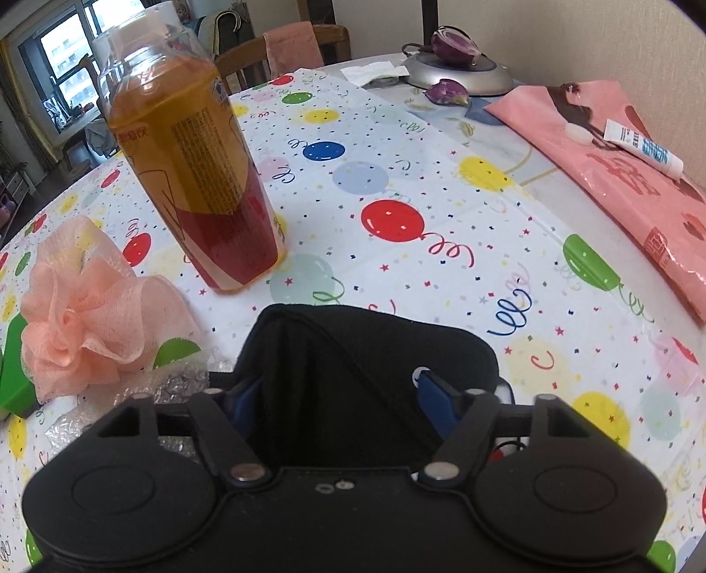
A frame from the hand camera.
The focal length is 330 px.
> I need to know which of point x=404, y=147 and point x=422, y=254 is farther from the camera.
point x=404, y=147
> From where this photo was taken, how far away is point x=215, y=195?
15.5 centimeters
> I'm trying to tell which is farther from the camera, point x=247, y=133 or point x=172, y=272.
point x=247, y=133
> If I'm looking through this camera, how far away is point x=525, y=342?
16.3 centimeters
